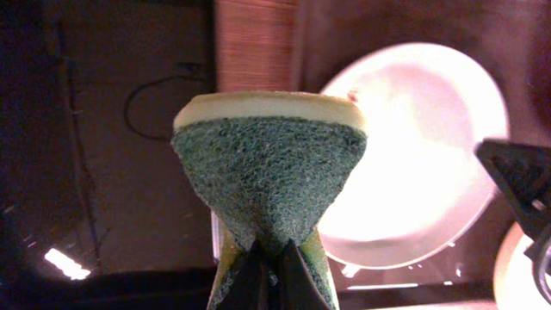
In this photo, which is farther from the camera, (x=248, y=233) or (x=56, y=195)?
(x=56, y=195)

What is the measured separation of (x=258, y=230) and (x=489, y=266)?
0.34 meters

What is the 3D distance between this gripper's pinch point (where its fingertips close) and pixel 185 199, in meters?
0.15

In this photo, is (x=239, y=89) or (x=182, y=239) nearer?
(x=239, y=89)

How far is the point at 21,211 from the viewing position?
203 mm

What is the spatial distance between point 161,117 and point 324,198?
157 mm

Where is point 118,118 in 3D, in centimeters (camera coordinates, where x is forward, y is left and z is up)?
(19.6, 11.1, 2.6)

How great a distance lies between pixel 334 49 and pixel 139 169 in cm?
17.1

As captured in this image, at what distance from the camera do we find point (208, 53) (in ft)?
0.64

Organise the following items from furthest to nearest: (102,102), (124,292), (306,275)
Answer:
(124,292) > (102,102) > (306,275)

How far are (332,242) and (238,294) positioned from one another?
0.20 metres

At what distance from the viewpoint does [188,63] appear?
193 mm

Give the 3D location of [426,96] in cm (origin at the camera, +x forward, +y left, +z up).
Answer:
(22.5, -12.2, 4.8)

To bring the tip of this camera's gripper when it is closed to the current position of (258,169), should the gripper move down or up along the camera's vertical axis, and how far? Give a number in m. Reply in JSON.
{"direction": "up", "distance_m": 0.030}

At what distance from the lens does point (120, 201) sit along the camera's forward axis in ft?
0.70

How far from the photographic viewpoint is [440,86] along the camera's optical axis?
224mm

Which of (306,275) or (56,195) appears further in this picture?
(56,195)

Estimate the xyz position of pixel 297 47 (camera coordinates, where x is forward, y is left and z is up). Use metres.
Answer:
(0.202, -0.015, 0.078)

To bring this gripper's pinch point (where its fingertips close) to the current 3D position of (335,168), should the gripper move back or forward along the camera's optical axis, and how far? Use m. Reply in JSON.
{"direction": "back", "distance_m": 0.018}

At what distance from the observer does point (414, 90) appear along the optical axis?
0.22m

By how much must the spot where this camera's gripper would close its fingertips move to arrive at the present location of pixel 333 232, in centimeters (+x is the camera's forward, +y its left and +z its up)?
(15.3, -5.2, -3.4)

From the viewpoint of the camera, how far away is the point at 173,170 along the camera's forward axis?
21.4 cm

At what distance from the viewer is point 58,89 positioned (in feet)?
0.60

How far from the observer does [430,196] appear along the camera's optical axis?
0.848ft

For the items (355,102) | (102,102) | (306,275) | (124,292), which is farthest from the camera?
(124,292)

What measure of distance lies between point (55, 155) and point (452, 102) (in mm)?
308

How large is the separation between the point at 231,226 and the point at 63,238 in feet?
0.66
